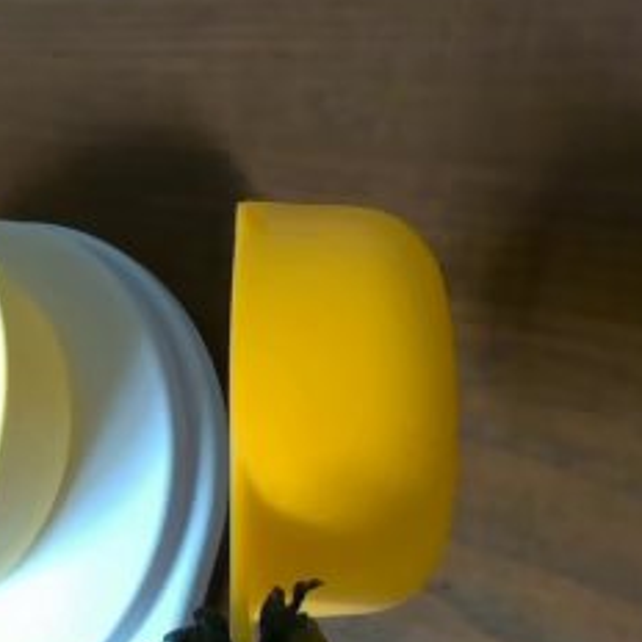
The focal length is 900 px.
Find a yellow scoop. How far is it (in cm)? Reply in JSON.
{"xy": [344, 361], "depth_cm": 12.2}
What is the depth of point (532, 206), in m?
0.237
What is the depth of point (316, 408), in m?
0.119
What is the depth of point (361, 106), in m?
0.264
